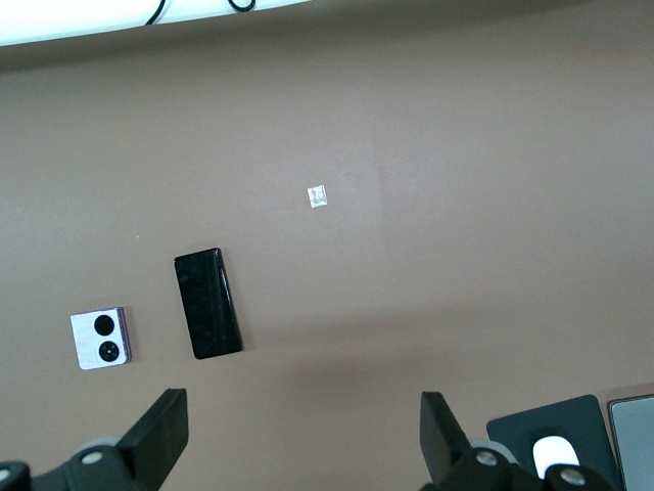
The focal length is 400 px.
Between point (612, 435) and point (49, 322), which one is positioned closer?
point (612, 435)

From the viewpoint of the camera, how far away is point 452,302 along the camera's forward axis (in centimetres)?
57.2

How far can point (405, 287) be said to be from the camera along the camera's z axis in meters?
0.576

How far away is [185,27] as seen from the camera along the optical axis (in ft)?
1.912

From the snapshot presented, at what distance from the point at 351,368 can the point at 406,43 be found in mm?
478

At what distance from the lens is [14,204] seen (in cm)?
60.6

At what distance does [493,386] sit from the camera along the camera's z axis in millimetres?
572

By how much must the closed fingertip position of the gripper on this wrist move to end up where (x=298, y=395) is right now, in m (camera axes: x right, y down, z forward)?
(-0.036, 0.154, 0.424)

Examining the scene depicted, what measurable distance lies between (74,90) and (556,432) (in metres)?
0.876

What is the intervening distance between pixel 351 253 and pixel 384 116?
204 millimetres

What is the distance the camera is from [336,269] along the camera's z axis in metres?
0.581

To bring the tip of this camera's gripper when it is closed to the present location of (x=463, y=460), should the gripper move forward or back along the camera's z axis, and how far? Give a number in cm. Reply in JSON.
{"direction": "back", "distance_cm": 6.0}

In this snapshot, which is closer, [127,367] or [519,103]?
[519,103]

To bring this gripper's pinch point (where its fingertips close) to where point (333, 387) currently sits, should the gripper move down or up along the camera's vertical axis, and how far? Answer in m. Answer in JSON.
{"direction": "down", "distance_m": 0.141}

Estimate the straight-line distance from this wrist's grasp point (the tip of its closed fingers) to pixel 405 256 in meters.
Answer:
0.431

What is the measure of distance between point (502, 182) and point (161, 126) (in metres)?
0.506

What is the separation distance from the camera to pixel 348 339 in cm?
58.3

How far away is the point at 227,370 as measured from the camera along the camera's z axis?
23.40 inches

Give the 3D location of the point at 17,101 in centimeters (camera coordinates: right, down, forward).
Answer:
(-47.7, -22.6, 60.1)

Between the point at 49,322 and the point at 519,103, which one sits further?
the point at 49,322

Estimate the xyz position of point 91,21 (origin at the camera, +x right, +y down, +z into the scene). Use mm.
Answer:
(-351, -335, 578)

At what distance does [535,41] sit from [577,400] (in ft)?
1.689

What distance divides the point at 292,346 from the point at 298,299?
0.071 metres

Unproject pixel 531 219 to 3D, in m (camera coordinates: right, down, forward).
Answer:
(0.288, -0.044, 0.562)

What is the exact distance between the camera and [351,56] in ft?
1.872
